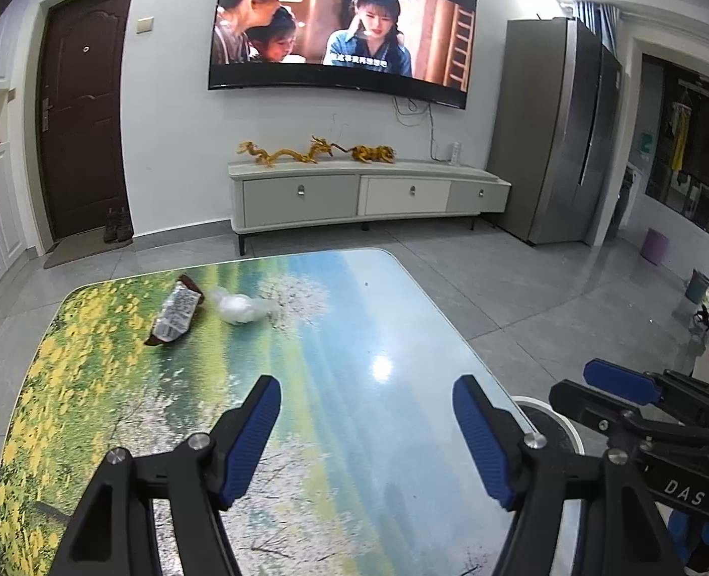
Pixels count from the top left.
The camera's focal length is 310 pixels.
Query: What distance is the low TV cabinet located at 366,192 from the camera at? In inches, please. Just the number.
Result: 61.4
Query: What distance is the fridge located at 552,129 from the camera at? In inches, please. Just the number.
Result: 59.3
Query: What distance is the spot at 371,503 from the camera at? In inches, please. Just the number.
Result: 7.5
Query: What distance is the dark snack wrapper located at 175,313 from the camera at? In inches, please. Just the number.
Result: 12.4
